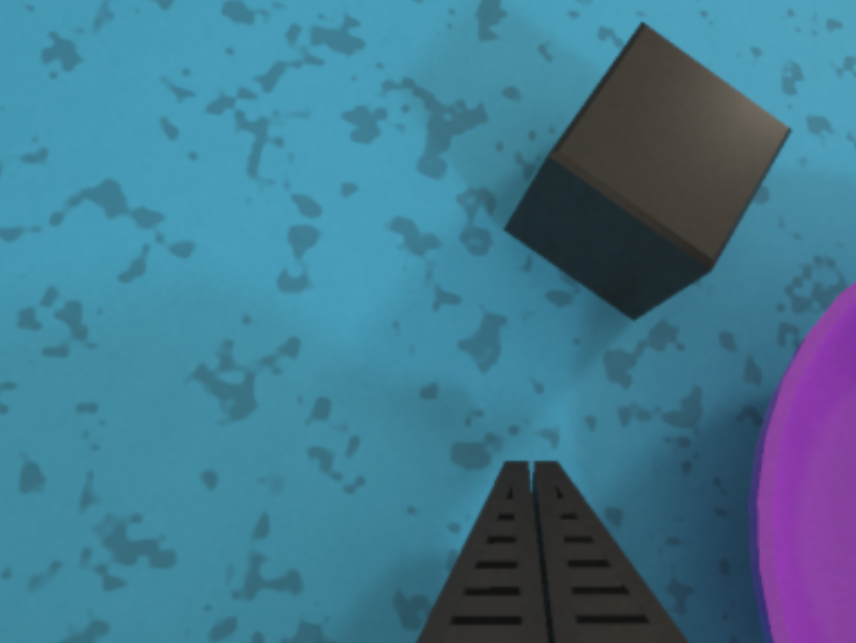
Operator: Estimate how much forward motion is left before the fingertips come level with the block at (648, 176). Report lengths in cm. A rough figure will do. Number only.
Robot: 3
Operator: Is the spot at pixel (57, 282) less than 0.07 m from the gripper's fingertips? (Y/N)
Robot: N
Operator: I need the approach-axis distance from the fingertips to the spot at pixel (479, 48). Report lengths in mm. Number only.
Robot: 89
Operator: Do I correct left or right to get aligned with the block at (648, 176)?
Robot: right
